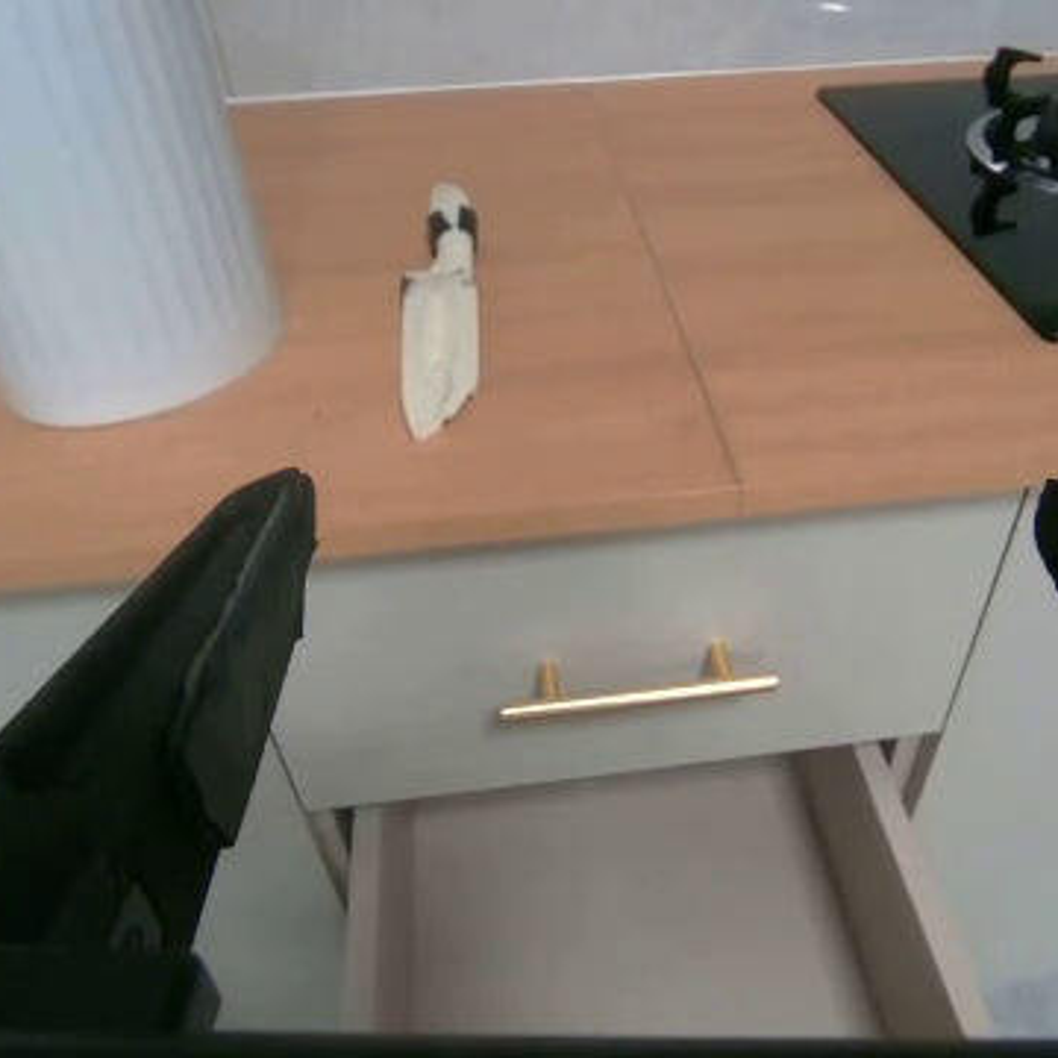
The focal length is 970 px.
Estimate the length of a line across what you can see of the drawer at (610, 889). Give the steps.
True span ≈ 29.8 cm
Edge pixels: (351, 887), (936, 892)
Span in the image = √((936 − 351)² + (892 − 887)²) = 585 px
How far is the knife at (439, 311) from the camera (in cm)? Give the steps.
True span ≈ 3.4 cm
Edge pixels: (404, 311), (477, 311)
Span in the image = 477 − 404 = 73 px
Depth = focal length × true span / span in the image = 970 × 3.4 / 73 = 45.2 cm
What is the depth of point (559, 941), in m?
0.574
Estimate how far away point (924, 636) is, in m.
0.453
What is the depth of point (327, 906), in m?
0.563
